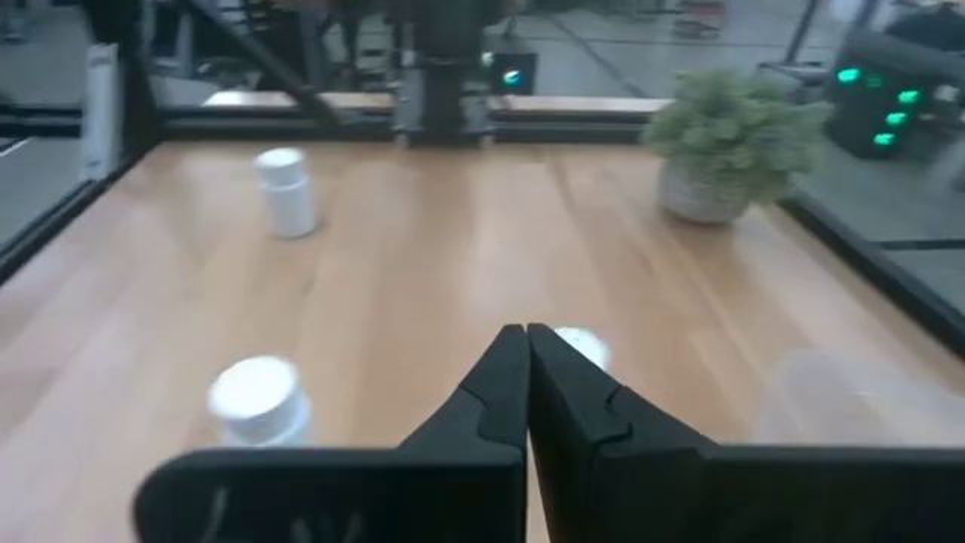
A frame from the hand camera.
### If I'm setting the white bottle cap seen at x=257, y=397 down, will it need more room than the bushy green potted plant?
no

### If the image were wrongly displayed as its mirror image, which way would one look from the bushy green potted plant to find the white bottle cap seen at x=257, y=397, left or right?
right

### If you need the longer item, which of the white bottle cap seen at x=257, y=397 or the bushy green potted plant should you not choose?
the white bottle cap

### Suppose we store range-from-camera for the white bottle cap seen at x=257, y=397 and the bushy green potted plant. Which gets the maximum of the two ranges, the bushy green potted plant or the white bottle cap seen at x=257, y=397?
the bushy green potted plant

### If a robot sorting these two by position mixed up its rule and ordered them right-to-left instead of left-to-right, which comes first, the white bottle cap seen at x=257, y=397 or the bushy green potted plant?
the bushy green potted plant

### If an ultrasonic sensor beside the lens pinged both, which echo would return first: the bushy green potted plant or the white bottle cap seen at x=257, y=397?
the white bottle cap

